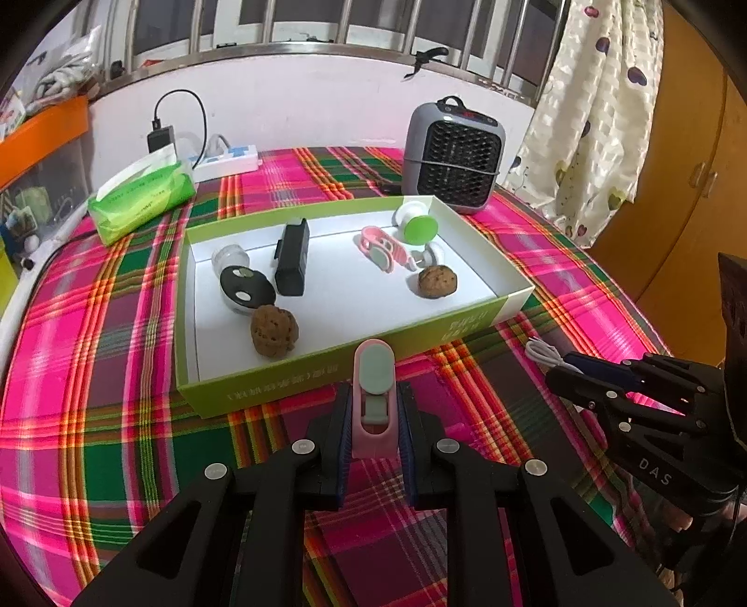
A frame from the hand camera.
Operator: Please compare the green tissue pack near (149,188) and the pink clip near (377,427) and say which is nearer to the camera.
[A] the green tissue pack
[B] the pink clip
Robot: B
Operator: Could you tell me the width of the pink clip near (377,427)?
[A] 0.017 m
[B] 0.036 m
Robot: A
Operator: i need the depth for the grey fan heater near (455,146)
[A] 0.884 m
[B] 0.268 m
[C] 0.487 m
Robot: B
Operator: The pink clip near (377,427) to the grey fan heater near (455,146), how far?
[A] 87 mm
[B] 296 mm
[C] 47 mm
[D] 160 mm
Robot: B
